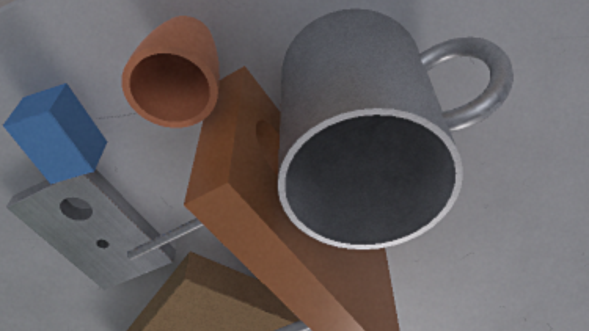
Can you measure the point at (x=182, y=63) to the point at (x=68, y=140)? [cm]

7.7

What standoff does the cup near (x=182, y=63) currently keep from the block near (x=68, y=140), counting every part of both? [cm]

5.5

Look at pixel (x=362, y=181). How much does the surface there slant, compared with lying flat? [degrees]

90

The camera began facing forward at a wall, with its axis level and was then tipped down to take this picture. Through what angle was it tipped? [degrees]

51

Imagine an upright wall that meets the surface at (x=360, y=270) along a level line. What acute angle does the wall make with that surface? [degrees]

0

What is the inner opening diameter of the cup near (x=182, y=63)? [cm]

3.8

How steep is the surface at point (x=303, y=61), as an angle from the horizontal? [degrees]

90

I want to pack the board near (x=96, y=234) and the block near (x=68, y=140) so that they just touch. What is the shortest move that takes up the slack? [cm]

0.8

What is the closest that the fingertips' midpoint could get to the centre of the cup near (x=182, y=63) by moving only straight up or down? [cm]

6.8

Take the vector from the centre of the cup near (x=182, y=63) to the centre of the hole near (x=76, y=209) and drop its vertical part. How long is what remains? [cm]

14.4

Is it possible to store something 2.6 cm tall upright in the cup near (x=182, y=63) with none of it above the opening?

yes

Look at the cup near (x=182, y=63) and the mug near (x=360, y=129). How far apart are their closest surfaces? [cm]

3.2

